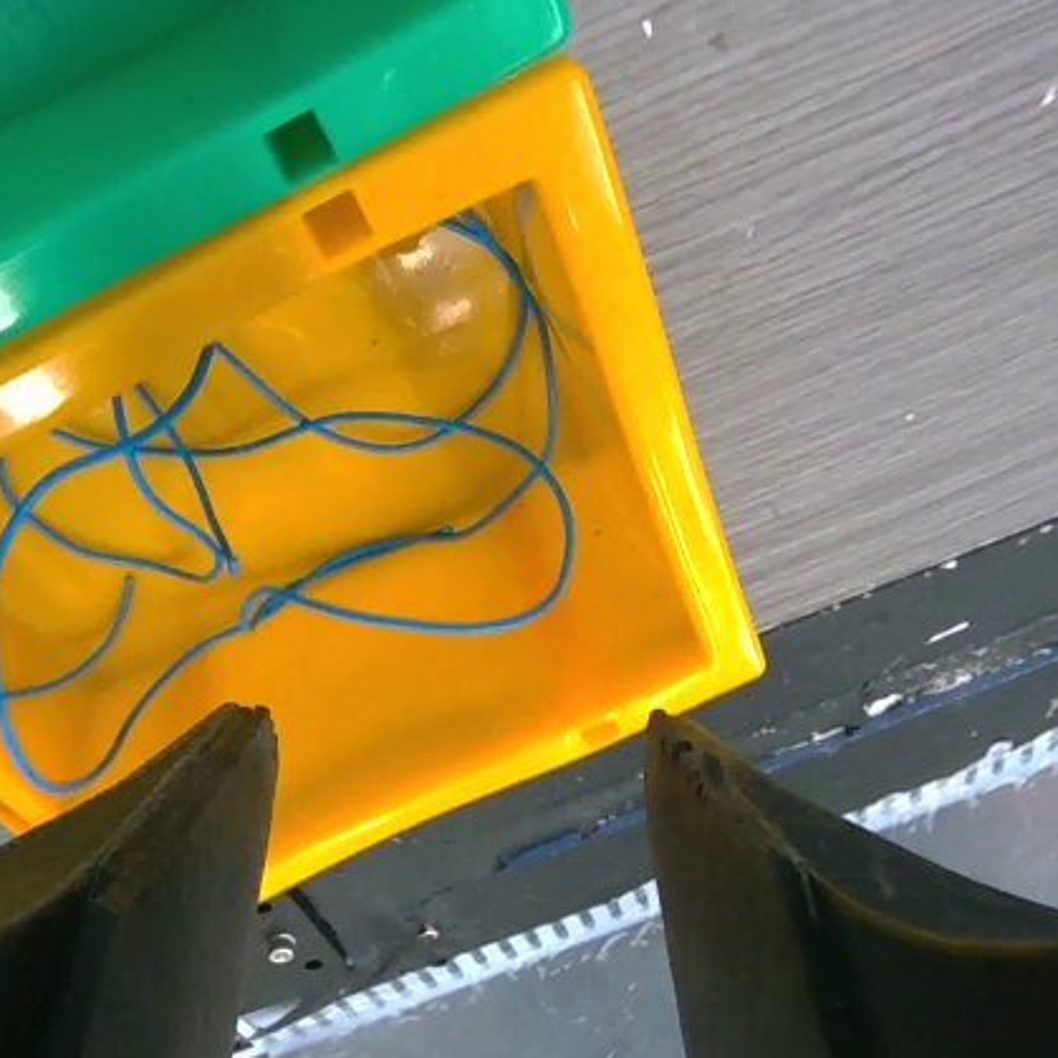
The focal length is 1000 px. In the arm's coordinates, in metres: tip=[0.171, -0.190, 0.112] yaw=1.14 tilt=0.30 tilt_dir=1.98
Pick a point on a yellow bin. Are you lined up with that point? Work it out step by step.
Yellow bin: at (357, 306)
Going straight down, the gripper lands at: (372, 430)
Gap right in the image ~ -0.002 m
Gap up in the image ~ 0.029 m
Image right, in the arm's axes = (cos(yaw), sin(yaw)) = (cos(1.14), sin(1.14)) = (0.418, 0.909)
Image up, in the arm's axes = (-sin(yaw), cos(yaw)) = (-0.909, 0.418)
Move = gap right * image right + gap up * image up = -0.002 * (0.418, 0.909) + 0.029 * (-0.909, 0.418) = (-0.027, 0.010) m
Target = tip + move = (0.171, -0.190) + (-0.027, 0.010) = (0.144, -0.180) m
Length of the move = sqrt((-0.027)**2 + 0.010**2) = 0.029 m
Lined up (within 0.02 m)? 0.029 >= 0.02, so no
